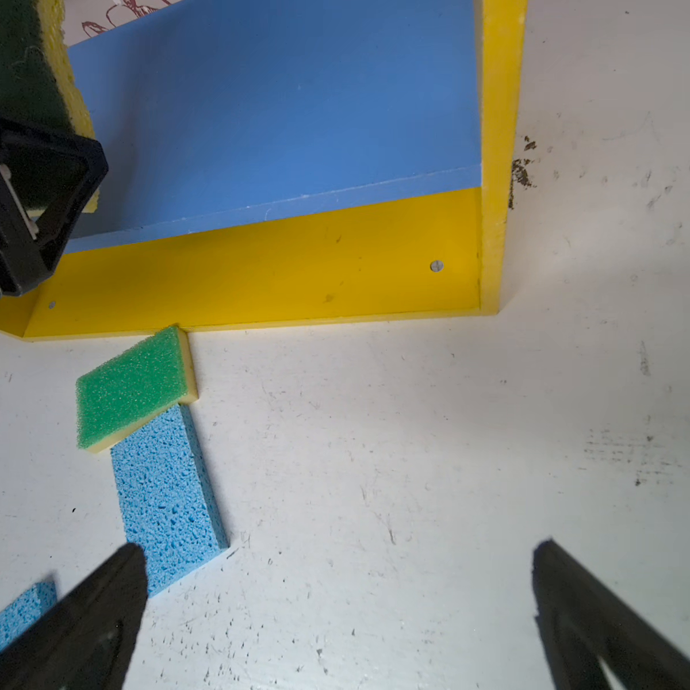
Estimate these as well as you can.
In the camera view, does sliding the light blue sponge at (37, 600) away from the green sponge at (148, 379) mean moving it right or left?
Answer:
left
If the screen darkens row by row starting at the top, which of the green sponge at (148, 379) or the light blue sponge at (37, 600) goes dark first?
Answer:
the green sponge
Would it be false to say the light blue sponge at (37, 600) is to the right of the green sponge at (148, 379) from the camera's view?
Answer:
yes
